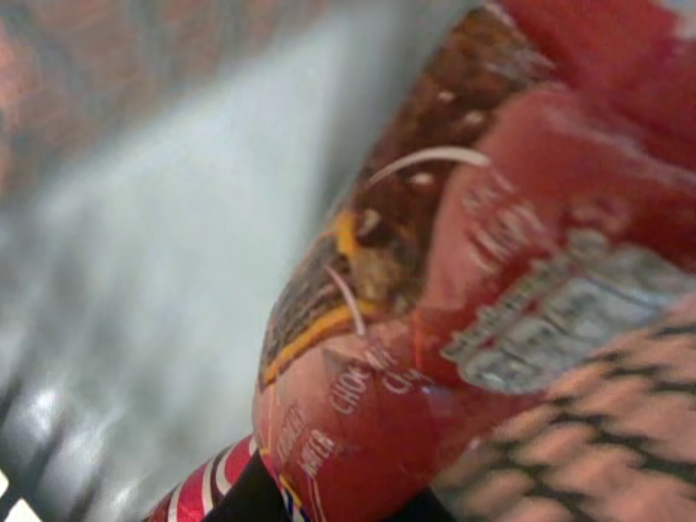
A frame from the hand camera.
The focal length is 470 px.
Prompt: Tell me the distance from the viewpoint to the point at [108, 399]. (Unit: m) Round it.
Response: Close to 0.26 m.

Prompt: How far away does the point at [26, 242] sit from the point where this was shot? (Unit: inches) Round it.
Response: That's 10 in.

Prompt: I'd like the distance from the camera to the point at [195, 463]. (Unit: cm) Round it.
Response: Roughly 27 cm from the viewpoint.

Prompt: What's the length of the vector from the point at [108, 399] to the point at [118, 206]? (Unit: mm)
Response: Looks like 109 mm.

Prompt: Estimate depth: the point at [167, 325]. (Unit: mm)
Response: The point at [167, 325] sits about 265 mm away.

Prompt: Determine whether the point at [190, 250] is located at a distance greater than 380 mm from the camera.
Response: Nope.

